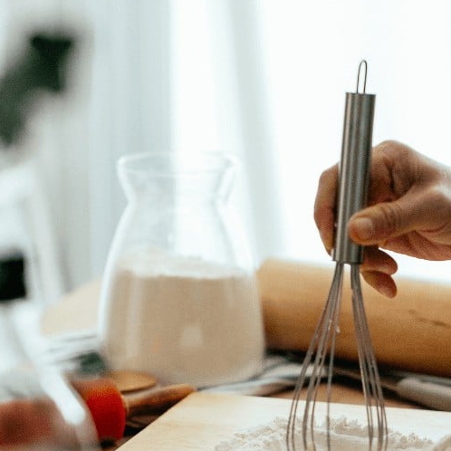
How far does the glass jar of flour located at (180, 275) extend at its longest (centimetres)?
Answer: Approx. 17 cm.
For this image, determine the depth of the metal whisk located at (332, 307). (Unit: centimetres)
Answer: Approx. 106 cm.
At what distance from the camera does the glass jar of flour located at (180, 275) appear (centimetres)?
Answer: Approx. 122 cm.
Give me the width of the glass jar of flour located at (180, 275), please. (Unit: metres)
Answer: Approx. 0.11 m.
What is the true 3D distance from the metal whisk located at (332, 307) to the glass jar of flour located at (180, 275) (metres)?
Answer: Approx. 0.19 m.
